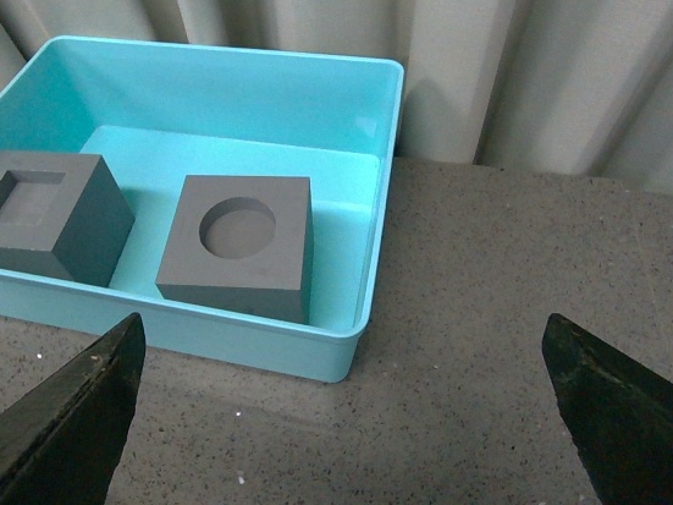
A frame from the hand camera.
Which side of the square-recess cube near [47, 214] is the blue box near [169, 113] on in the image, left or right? Right.
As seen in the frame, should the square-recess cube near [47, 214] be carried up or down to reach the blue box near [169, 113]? Up.
